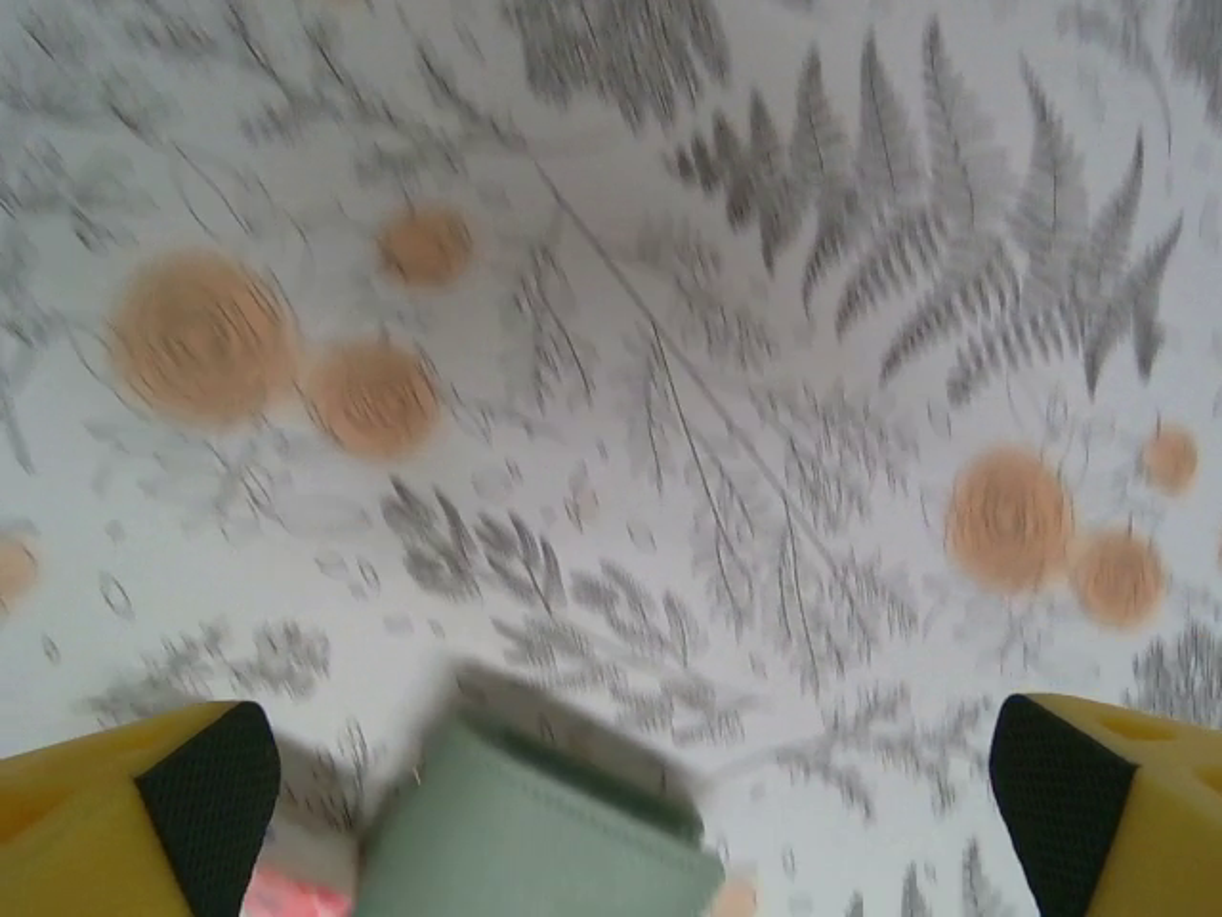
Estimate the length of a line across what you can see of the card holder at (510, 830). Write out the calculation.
Real size ≈ 7.9 cm
Opposite edges: (386, 816), (697, 816)
Size in the image = 697 - 386 = 311 px
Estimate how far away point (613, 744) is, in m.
0.19
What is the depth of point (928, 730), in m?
0.21
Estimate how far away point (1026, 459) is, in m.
0.21
